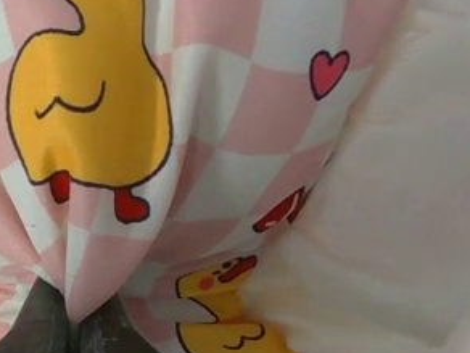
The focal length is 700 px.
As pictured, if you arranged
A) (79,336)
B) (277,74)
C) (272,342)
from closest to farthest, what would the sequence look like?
(79,336), (277,74), (272,342)

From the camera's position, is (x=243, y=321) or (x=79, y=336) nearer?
(x=79, y=336)

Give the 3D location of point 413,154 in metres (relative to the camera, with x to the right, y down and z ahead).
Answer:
(0.037, -0.005, 0.162)

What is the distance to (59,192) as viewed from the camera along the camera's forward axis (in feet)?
0.362

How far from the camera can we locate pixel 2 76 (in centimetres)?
10.7

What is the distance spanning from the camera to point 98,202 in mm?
109

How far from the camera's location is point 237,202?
0.131 m

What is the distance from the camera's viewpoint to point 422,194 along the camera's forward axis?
164mm

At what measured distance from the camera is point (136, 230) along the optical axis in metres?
0.112

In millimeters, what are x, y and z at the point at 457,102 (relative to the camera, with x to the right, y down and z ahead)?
(46, -16, 163)

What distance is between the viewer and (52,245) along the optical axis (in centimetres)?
11.2

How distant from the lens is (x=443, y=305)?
0.165 m

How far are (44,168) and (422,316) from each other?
9.4cm

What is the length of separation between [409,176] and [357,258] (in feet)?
0.068

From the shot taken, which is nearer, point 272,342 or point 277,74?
point 277,74

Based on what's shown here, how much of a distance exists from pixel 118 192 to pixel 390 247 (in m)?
0.076

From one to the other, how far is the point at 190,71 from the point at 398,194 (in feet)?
0.222
